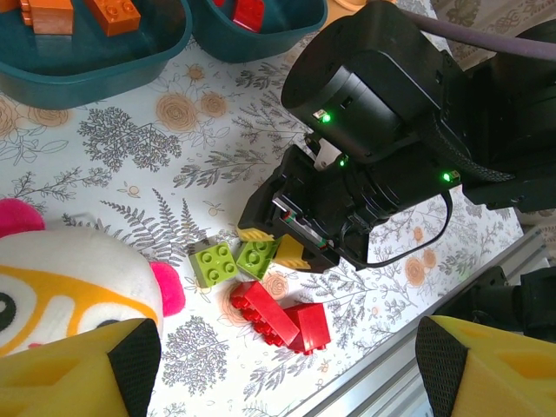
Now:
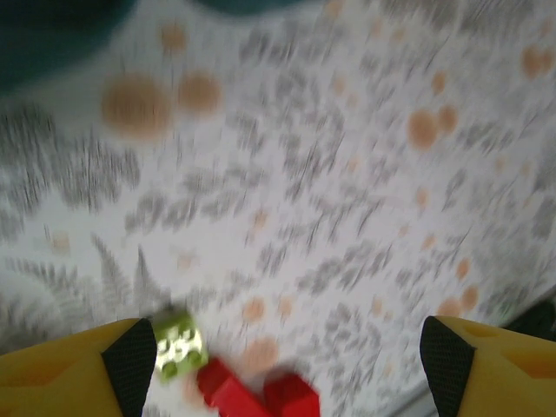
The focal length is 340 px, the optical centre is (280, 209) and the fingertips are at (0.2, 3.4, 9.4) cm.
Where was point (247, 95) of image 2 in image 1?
[243, 108]
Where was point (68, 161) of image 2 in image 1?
[137, 140]
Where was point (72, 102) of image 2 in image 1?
[139, 106]
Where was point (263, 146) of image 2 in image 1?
[258, 138]
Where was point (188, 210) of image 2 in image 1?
[213, 177]
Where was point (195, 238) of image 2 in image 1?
[219, 196]
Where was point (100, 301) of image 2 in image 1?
[160, 235]
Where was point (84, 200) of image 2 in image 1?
[148, 166]
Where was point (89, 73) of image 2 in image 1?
[148, 90]
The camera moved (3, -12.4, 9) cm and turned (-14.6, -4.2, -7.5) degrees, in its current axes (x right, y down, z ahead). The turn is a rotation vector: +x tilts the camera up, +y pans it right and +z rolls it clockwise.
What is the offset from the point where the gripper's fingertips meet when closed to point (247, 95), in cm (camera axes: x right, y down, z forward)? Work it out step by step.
In image 1: (243, 108)
Lens distortion: small
Corrected for the turn = (243, 108) rotated by (14.6, 4.2, 7.5) degrees = (286, 1)
Parallax in y = 1 − 95 = -94 px
Pixels from centre = 1 − 209 = -208 px
Depth = (focal length × move down − pixels from centre × move ahead) / parallax = (340 × (-12.4) − (-208) × 9) / (-94) = (-4216 − (-1872)) / (-94) = -2344 / (-94) = 24.9 cm
Right of the camera = (x − centre x) × depth / focal length = (247 − 280) × 24.9 / 340 = -2.4 cm
Down from the camera = (y − centre y) × depth / focal length = (95 − 209) × 24.9 / 340 = -8.3 cm
Offset = (right, down, depth) − fingertips = (-2.4, -8.3, 24.9) − (0.2, 3.4, 9.4) = (-2.6, -11.7, 15.5) cm
Between the fingers? no
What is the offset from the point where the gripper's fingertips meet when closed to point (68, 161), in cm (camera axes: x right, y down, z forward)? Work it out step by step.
In image 1: (137, 140)
Lens distortion: small
Corrected for the turn = (137, 140) rotated by (14.6, 4.2, 7.5) degrees = (170, 28)
Parallax in y = 28 − 161 = -133 px
Pixels from centre = 28 − 209 = -181 px
Depth = (focal length × move down − pixels from centre × move ahead) / parallax = (340 × (-12.4) − (-181) × 9) / (-133) = (-4216 − (-1629)) / (-133) = -2587 / (-133) = 19.5 cm
Right of the camera ≈ -12.4 cm
Down from the camera ≈ -2.8 cm
Offset = (right, down, depth) − fingertips = (-12.4, -2.8, 19.5) − (0.2, 3.4, 9.4) = (-12.6, -6.2, 10.1) cm
Between the fingers? no
